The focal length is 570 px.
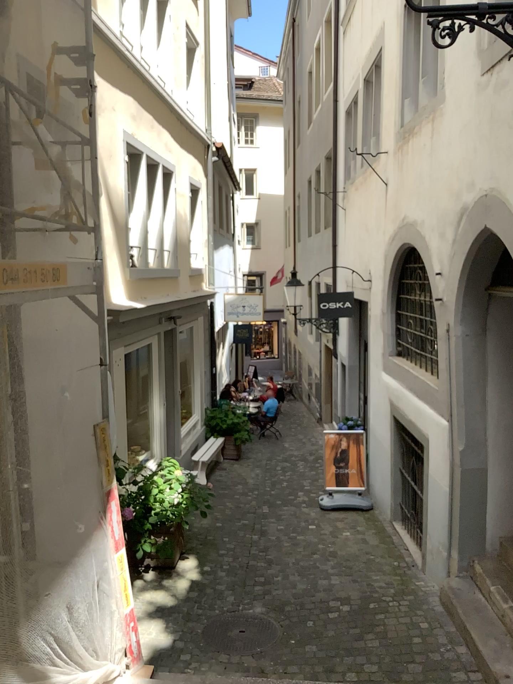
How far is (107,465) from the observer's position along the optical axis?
159 inches

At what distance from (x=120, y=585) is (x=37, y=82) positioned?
3.35m

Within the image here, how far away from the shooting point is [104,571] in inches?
147

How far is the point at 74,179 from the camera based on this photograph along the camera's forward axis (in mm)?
3219

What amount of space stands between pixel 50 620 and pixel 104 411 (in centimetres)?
147

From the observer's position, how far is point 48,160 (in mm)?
2891

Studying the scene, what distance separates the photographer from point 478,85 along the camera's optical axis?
4.24 m

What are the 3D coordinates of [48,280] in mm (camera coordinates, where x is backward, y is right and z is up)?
(-2883, -1067, 303)

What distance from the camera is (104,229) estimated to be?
389 cm

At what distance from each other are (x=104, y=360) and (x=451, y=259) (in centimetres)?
294

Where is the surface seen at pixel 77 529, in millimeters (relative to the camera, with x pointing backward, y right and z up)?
(-3377, -1074, -1128)

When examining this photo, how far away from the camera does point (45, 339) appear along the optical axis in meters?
2.86

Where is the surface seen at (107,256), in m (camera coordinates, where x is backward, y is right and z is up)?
(-3.93, -1.05, 0.58)

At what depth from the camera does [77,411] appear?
11.2 feet

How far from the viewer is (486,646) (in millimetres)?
4242

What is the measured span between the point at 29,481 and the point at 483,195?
368 cm
